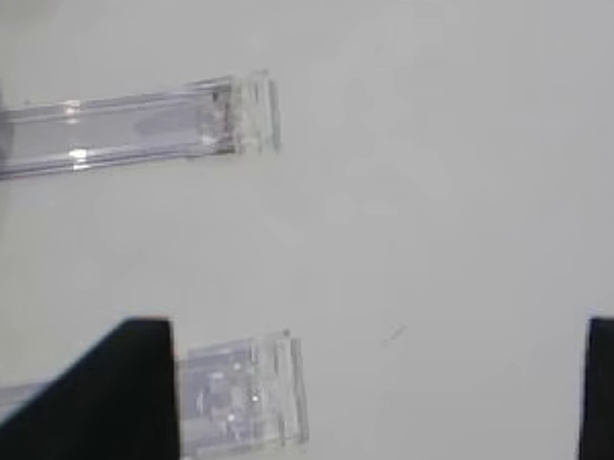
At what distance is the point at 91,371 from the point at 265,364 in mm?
253

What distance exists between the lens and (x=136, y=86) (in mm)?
434

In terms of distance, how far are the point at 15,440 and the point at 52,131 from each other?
1.142 feet

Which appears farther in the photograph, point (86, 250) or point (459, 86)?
point (459, 86)

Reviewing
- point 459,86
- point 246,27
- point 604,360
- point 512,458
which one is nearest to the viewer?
point 604,360

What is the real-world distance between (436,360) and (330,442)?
4.6 cm

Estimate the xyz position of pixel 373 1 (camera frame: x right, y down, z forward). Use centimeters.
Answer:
(3.0, -10.4, 44.9)

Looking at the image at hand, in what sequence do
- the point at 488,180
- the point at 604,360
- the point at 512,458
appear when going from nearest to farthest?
the point at 604,360
the point at 512,458
the point at 488,180

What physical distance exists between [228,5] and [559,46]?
151 millimetres

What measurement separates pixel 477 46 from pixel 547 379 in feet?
0.519

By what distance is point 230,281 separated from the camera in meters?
0.375

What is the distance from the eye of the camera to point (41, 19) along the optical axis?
1.521ft

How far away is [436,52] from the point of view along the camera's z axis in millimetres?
428

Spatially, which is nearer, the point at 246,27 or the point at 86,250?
the point at 86,250

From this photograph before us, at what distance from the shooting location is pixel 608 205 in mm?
375

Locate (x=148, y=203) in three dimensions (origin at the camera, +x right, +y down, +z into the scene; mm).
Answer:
(-62, -11, 399)

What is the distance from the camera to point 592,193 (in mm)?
379

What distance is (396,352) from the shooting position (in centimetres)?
35.1

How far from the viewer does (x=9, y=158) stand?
16.46 inches

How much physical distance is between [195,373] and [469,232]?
0.372 ft

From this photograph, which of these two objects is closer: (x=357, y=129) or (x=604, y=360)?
(x=604, y=360)

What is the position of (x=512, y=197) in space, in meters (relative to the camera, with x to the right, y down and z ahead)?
(0.080, -0.013, 0.382)

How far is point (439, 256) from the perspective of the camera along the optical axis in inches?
14.60
